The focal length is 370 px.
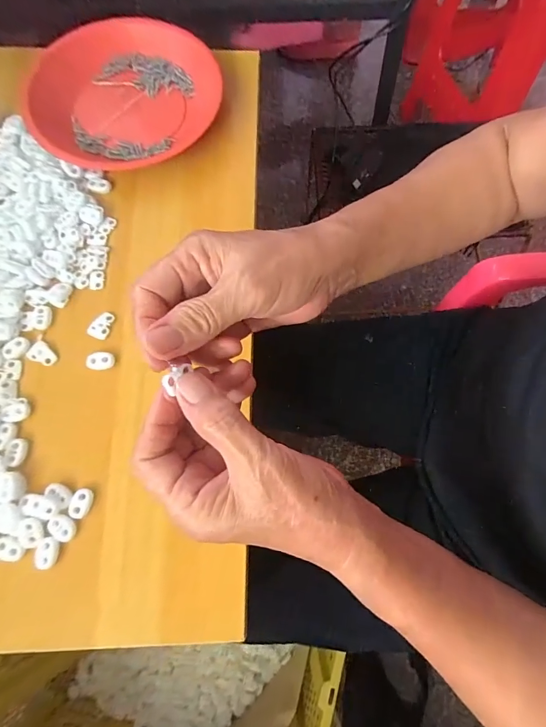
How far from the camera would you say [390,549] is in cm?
20.7

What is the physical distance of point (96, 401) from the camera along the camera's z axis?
355mm

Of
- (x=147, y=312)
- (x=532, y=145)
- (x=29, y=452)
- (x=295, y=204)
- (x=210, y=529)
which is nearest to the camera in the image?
(x=210, y=529)

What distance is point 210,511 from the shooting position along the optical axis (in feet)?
0.623

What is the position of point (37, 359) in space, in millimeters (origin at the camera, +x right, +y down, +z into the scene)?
(-200, -3, 364)

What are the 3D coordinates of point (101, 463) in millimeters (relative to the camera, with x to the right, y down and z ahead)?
(-138, 84, 337)

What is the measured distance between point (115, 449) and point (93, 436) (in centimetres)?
2.3

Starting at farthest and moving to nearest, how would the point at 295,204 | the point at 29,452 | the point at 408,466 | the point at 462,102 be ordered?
the point at 462,102, the point at 295,204, the point at 408,466, the point at 29,452

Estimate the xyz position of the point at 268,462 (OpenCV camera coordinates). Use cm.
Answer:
(0.0, 4.9, 18.5)

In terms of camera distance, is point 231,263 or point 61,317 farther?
point 61,317

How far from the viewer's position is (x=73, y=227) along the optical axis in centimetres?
39.3

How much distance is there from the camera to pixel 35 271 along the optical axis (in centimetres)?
38.4

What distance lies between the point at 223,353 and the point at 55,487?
20.4 cm

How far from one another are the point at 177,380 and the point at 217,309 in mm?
43

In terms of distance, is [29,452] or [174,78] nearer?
[29,452]

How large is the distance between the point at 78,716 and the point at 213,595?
629 mm

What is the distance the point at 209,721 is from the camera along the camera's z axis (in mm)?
648

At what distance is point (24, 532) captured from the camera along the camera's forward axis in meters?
0.317

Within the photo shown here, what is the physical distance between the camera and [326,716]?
0.492 m

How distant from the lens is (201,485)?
199mm

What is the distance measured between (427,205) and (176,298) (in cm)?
20.7

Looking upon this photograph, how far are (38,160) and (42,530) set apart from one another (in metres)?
0.348
